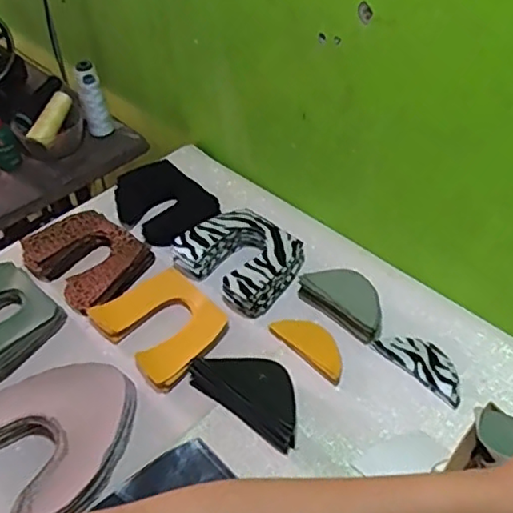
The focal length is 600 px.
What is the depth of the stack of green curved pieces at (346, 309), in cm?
76.9
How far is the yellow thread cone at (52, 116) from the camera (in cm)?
107.1
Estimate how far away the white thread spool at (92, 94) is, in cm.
110.6
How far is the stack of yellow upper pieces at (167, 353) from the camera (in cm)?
76.3
